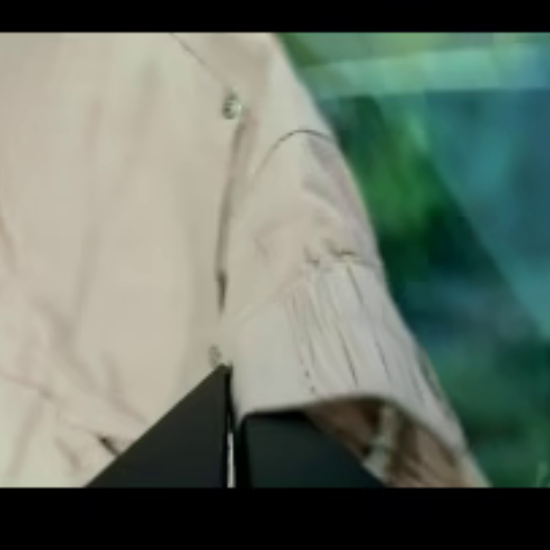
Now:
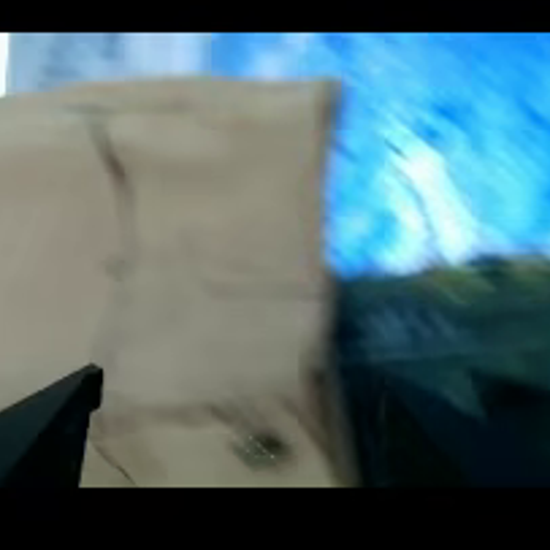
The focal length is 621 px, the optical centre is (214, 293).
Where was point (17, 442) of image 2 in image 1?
on the gripper
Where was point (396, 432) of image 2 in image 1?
on the gripper
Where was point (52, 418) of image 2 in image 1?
on the gripper
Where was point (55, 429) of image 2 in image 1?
on the gripper
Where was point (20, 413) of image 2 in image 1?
on the gripper
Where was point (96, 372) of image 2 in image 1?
on the gripper
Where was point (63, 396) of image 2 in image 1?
on the gripper
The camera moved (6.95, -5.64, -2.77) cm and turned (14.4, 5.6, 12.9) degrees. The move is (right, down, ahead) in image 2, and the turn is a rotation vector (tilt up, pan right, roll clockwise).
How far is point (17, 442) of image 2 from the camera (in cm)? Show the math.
In image 1: it moves with the camera, so can't triangulate
Depth: about 13.0 cm
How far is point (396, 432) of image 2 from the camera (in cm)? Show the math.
In image 1: it moves with the camera, so can't triangulate
Depth: about 17.2 cm
